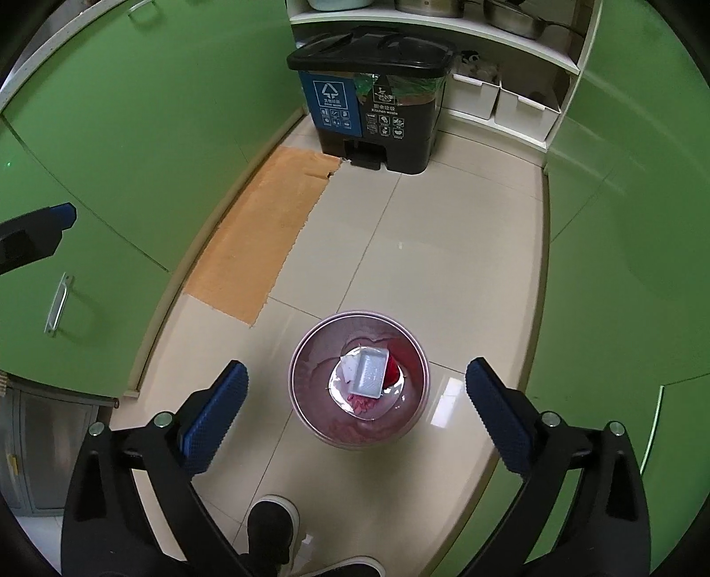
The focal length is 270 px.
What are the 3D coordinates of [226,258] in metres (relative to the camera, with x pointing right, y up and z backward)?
(-0.367, 0.084, -0.721)

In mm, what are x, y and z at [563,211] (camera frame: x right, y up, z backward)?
(520, 191, -513)

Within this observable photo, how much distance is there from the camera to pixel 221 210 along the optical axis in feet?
2.484

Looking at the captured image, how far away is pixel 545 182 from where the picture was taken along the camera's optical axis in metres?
0.717

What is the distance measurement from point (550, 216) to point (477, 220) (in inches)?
8.91

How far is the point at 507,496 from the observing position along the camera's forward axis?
1.023 ft

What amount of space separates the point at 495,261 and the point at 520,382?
0.309 meters

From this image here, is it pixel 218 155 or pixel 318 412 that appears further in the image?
pixel 218 155

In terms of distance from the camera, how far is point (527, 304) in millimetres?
584

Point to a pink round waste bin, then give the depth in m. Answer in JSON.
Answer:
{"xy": [306, 399], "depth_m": 0.423}

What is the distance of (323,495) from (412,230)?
0.683 meters

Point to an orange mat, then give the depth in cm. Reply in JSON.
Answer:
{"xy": [266, 235], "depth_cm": 73.4}

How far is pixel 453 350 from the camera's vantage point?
1.866 feet

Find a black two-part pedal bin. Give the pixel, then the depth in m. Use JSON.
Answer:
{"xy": [372, 97], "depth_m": 0.543}

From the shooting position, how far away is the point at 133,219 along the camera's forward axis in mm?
462

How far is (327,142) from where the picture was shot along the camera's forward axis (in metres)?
0.775

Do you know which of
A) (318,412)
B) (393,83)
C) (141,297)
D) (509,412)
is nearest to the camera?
(509,412)

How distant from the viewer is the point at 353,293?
644 mm

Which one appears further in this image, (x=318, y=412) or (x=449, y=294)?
(x=449, y=294)

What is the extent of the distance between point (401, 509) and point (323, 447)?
231mm

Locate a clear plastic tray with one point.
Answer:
(369, 372)
